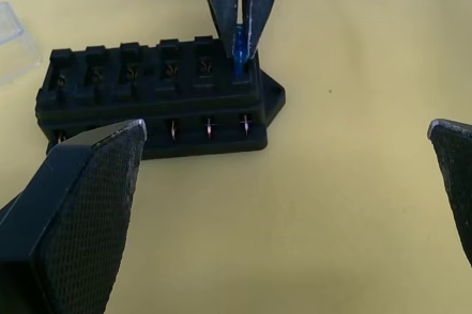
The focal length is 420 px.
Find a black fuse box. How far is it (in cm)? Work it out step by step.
Position in the image: (199, 107)
Edge pixels: (35, 109), (283, 89)
Size in the image = sqrt((283 - 35)^2 + (109 - 89)^2) = 249 px
True size: about 9.9 cm
Distance from the camera = focal length * true size / size in the image = 420 * 9.9 / 249 = 16.7 cm
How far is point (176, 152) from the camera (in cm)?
16.7
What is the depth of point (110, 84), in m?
0.164
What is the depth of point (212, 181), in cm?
16.4
